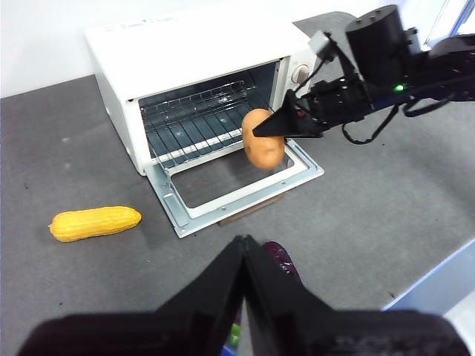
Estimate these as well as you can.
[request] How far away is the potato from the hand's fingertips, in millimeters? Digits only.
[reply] 415
